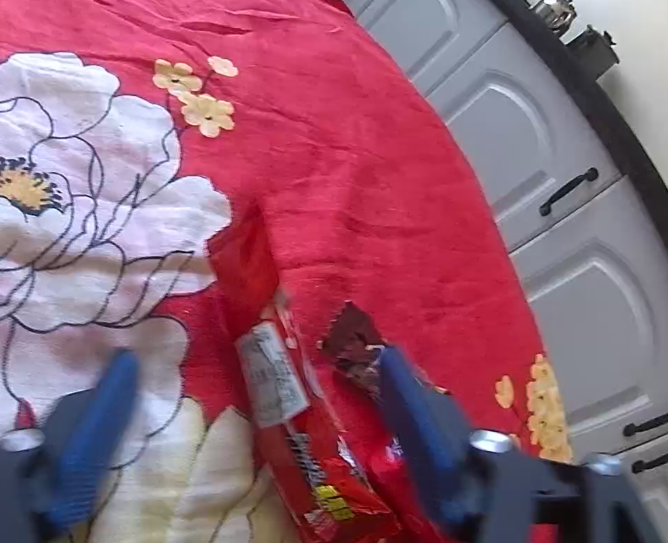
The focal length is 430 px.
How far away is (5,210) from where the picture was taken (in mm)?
95

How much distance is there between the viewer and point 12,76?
0.111m

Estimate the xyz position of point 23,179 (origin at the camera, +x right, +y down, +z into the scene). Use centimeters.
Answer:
(-9.3, -2.8, 10.3)

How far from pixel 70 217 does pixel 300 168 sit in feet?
0.369

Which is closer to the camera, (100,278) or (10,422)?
(10,422)

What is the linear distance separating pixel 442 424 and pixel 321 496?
4.0cm

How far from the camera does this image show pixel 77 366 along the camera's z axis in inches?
3.76

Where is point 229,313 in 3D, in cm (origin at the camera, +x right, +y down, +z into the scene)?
(-3.1, 1.3, 12.4)

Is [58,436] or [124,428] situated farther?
[124,428]

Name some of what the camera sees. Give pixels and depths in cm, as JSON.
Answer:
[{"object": "floral tablecloth", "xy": [44, 19], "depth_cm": 13.2}, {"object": "red snack wrapper", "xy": [307, 436], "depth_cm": 10.9}, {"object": "dark brown wrapper", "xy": [353, 343], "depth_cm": 15.4}]

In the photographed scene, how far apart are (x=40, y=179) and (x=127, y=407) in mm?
76

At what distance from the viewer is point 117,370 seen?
0.095 meters

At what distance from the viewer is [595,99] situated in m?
0.579

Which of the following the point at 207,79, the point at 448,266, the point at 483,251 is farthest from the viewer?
the point at 483,251

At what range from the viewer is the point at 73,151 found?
0.120m

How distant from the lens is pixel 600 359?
57.9 cm

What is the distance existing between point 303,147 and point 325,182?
22 millimetres

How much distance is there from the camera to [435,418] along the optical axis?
93 millimetres
